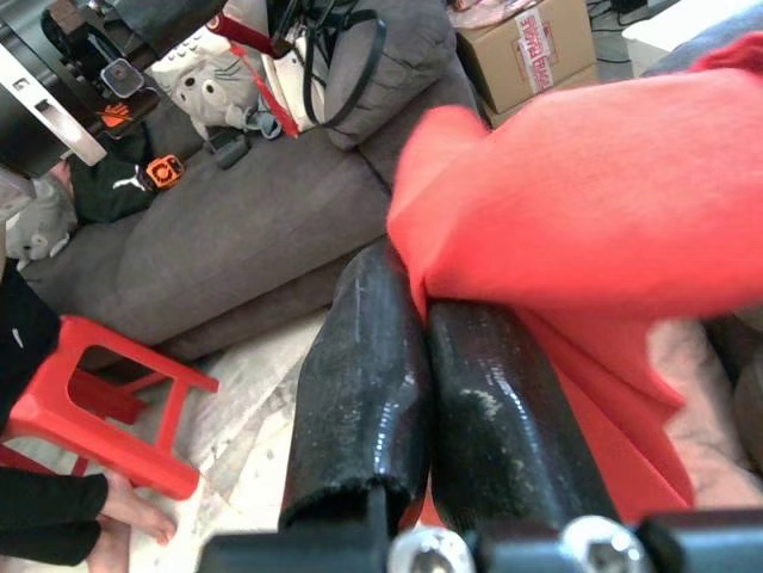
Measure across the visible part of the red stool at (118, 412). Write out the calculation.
Real span ≈ 24.6 cm
Edge pixels: (97, 462), (147, 348)
Apparent span = √((147 − 97)² + (462 − 348)²) = 124 px
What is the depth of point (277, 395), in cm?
101.4
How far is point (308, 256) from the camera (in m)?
0.877
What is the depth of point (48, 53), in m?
0.181
